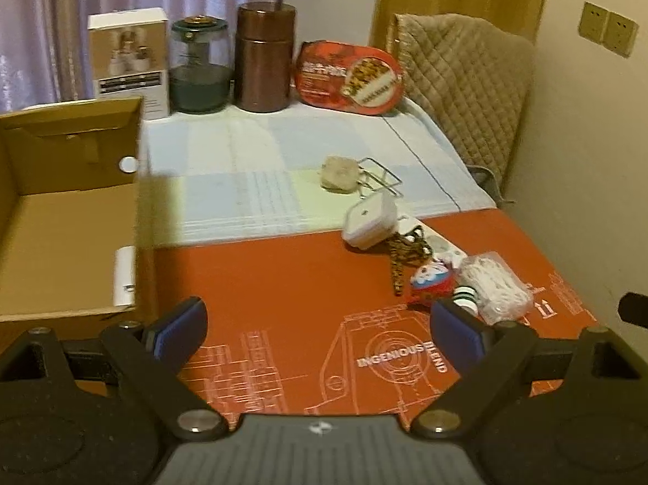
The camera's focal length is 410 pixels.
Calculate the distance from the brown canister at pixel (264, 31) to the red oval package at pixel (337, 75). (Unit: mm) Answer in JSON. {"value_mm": 168}
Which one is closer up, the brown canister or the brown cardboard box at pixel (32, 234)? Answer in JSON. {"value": "brown cardboard box"}
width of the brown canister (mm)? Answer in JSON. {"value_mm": 103}
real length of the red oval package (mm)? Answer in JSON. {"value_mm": 206}
